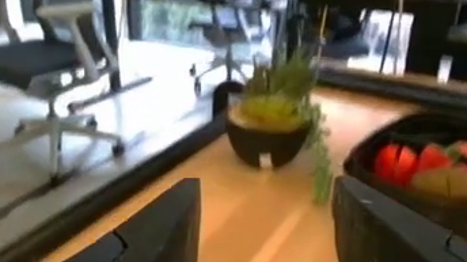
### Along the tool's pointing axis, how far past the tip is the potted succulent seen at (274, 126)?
Around 13.7 inches

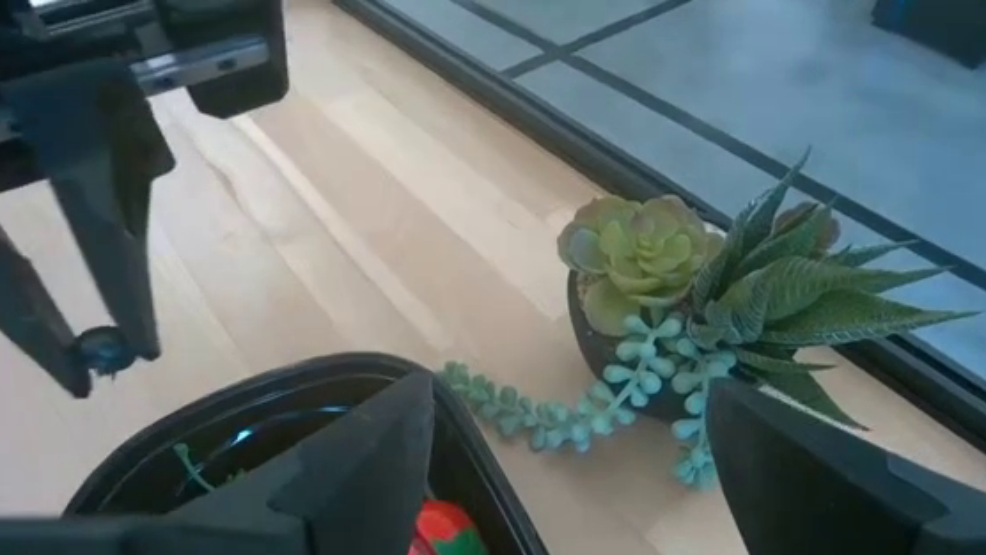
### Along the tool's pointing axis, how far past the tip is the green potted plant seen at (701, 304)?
Around 4.3 inches

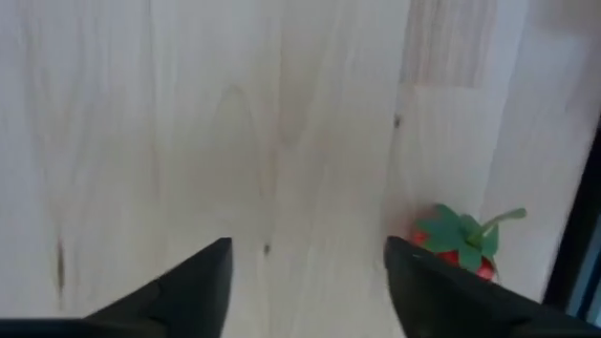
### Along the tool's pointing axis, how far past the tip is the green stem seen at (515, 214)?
Around 1.6 inches

